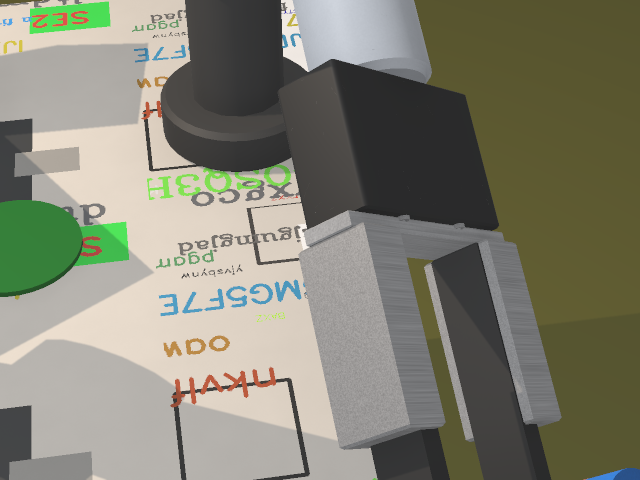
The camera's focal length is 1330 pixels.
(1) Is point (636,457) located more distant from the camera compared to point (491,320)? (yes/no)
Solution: Yes
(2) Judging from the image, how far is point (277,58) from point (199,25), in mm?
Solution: Around 64 millimetres
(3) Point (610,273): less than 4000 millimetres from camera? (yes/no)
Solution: Yes
